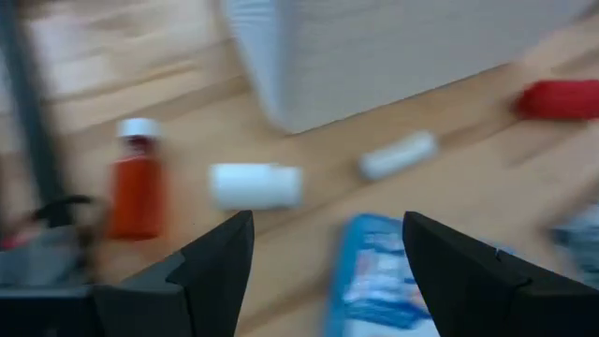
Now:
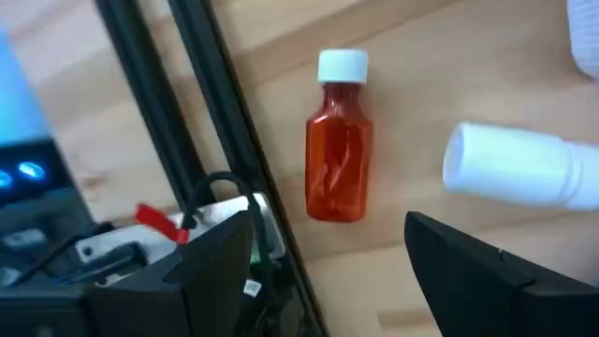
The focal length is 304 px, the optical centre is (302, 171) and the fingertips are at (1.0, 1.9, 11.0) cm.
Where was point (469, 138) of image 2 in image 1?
[220, 170]
